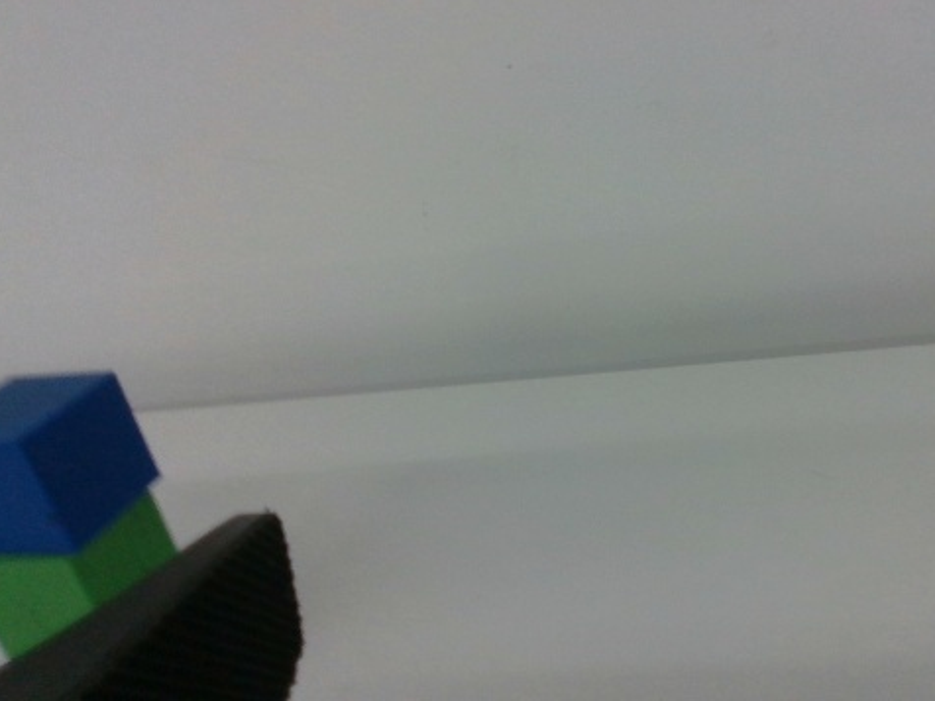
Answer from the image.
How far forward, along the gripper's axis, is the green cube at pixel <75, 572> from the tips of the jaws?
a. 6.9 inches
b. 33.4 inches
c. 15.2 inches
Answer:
a
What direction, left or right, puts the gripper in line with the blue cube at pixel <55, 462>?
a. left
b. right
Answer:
a
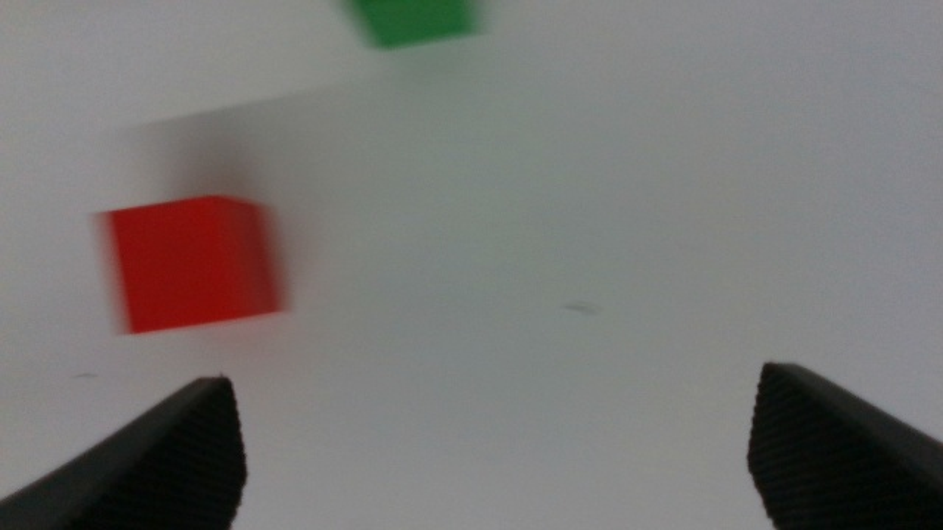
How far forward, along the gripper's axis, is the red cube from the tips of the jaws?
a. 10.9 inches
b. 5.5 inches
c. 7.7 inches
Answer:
b
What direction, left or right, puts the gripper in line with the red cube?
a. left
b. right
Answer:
a
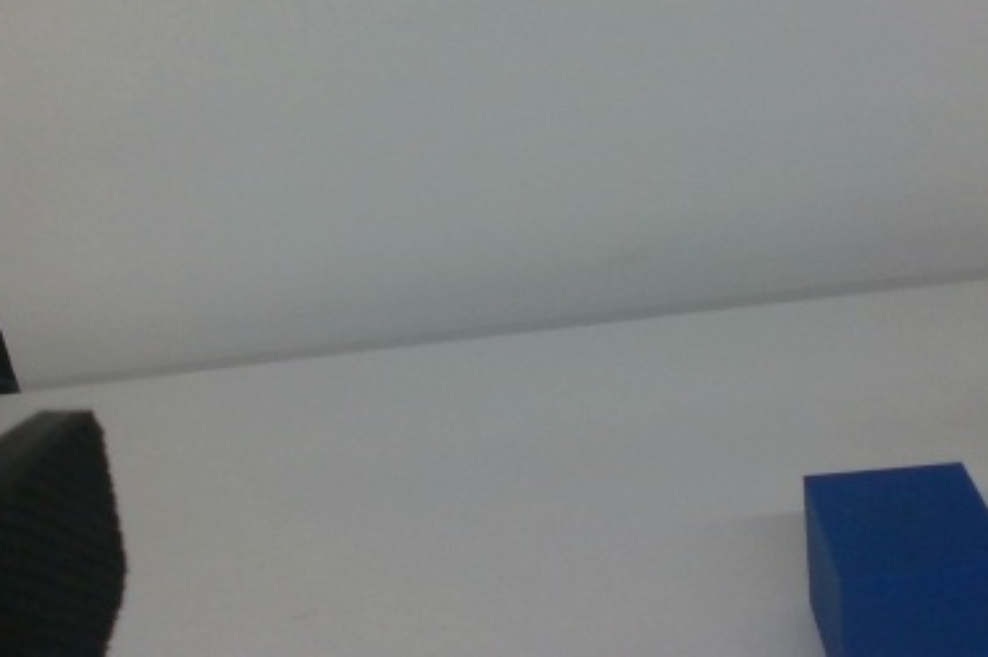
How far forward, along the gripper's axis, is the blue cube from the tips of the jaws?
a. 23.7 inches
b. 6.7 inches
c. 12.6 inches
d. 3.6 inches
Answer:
b
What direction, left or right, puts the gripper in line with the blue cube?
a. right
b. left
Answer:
a
